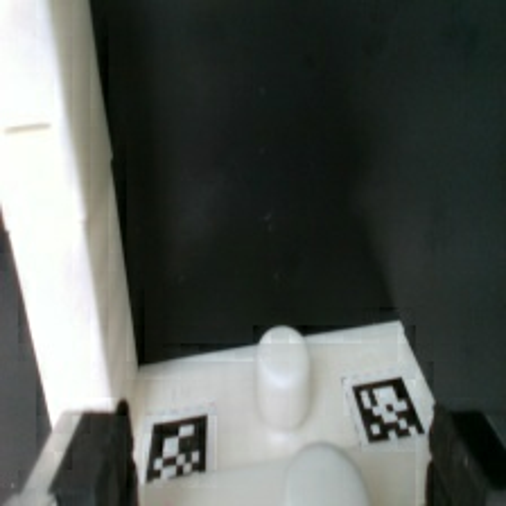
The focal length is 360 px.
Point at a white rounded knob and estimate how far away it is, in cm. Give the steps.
Pixel: (283, 367)
Edges: (256, 379), (307, 375)
Span in the image = √((307 - 256)² + (379 - 375)²) = 51 px
Real span ≈ 1.9 cm
Distance = focal length · real span / span in the image = 360 · 1.9 / 51 = 13.4 cm
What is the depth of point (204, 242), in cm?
13.8
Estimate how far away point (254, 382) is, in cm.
14.3
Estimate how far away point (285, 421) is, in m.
0.13
